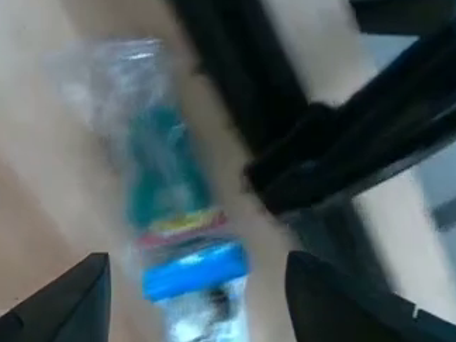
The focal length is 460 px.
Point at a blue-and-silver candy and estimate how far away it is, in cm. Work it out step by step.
Location: (182, 270)
Edges: (140, 257), (227, 225)
Apparent size = √((227 − 140)² + (257 − 225)²) = 93 px
Physical size ≈ 3.0 cm
Depth = focal length × physical size ÷ apparent size = 460 × 3.0 ÷ 93 = 14.8 cm
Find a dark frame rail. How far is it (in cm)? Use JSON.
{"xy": [268, 95], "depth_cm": 12.0}
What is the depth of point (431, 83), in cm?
10.2
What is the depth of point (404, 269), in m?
0.152
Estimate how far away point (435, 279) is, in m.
0.155
